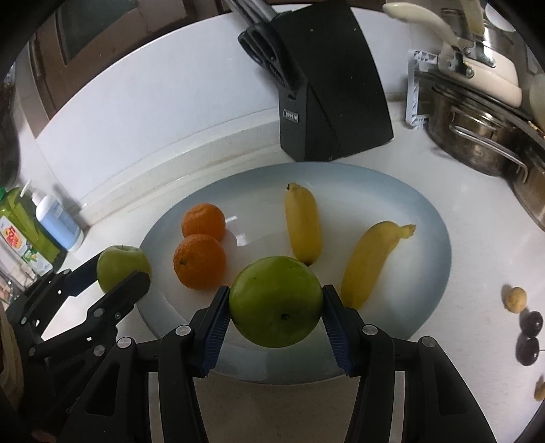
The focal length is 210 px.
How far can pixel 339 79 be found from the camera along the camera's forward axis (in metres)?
0.187

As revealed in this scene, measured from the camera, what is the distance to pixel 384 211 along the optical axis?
0.192m

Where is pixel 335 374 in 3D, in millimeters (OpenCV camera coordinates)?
(36, 82, 101)

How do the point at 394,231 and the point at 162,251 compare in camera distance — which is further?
the point at 162,251

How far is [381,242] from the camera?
5.74 inches

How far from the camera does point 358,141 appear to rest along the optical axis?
264mm

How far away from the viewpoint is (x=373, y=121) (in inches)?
9.63

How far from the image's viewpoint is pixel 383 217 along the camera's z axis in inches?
7.45

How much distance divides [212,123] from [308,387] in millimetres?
360

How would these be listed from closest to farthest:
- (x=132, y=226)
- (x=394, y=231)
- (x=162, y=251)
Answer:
(x=394, y=231) < (x=162, y=251) < (x=132, y=226)

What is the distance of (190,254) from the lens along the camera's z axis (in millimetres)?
155

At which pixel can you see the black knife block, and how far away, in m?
(327, 82), 0.186 m

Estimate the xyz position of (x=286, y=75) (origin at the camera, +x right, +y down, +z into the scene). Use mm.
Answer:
(13, -180, 187)

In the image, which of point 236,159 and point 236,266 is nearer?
point 236,266

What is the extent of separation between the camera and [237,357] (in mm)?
130

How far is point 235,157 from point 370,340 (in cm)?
33.3

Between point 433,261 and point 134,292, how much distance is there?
0.226m

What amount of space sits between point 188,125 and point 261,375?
0.343 meters
